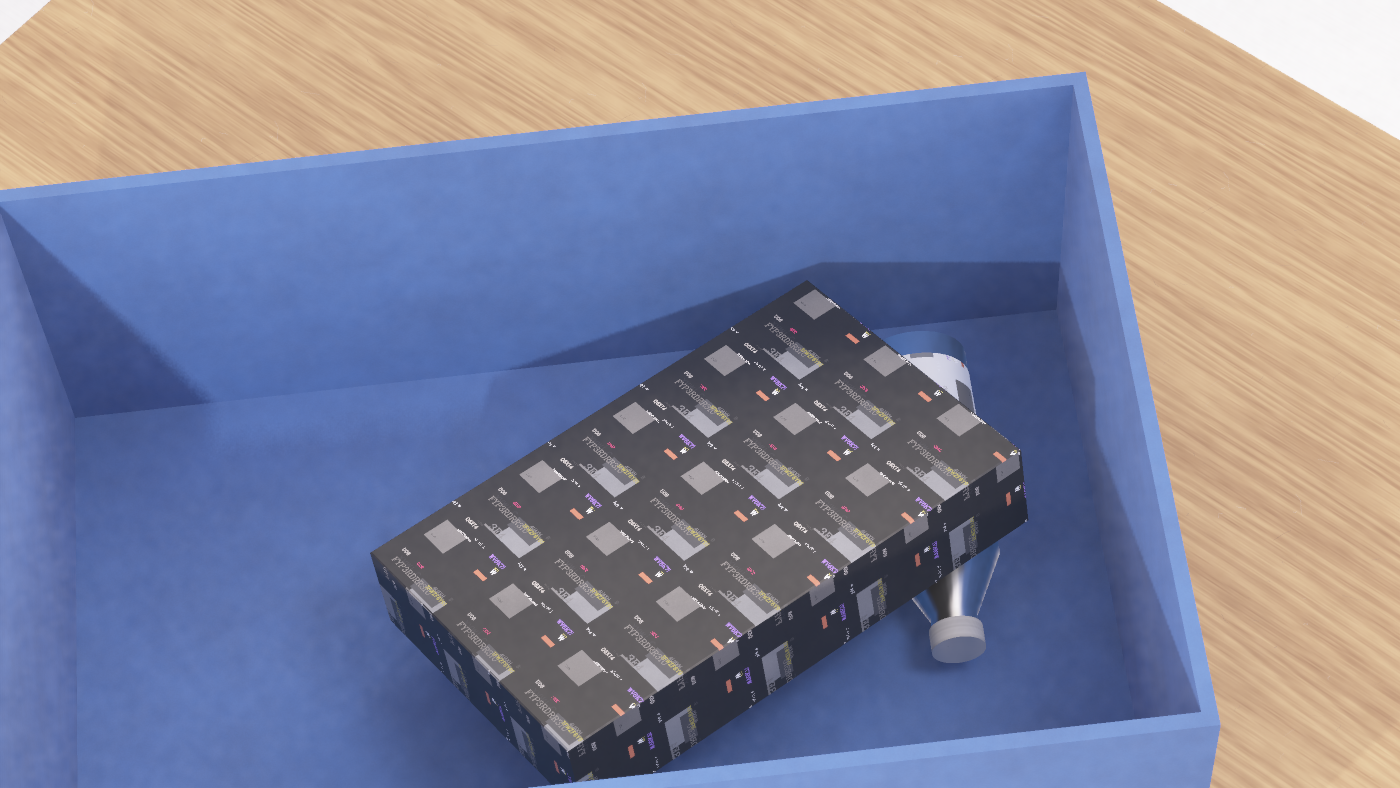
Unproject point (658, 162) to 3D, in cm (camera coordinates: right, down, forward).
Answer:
(-2.3, -12.7, 190.9)

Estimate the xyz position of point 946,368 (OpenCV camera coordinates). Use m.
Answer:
(0.140, -0.014, 1.983)

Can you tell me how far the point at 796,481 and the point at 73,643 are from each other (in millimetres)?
425

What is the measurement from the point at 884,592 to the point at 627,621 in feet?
0.47

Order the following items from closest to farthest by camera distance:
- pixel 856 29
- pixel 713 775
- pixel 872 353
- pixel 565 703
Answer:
pixel 713 775 → pixel 565 703 → pixel 872 353 → pixel 856 29

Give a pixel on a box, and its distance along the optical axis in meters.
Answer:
(700,540), 1.856 meters

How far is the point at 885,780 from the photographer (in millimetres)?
1689

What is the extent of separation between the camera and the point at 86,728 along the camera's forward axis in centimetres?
194.8

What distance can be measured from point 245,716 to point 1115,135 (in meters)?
0.64

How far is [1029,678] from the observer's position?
1.94m

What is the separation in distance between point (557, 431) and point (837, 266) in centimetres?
19.1

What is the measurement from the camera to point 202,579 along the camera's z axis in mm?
1997

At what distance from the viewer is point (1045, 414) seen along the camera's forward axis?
6.665 ft

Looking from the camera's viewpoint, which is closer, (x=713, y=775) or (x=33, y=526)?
(x=713, y=775)

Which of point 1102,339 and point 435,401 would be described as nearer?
point 1102,339

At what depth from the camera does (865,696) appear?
1.94 meters

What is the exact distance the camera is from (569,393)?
205.4 cm

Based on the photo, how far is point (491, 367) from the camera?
206.1 centimetres
